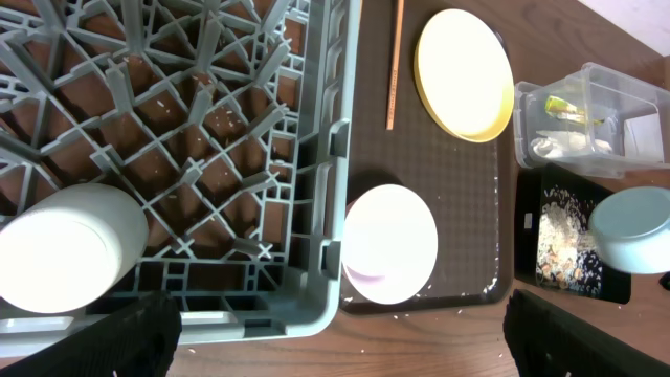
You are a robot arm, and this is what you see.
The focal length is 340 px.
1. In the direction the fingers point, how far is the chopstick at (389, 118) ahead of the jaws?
about 33.6 centimetres
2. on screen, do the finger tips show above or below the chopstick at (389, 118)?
below
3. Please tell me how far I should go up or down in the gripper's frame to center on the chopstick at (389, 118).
3.3 centimetres down
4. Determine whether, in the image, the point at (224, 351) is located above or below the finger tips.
below
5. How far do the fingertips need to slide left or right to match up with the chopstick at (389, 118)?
6.3 centimetres to the right
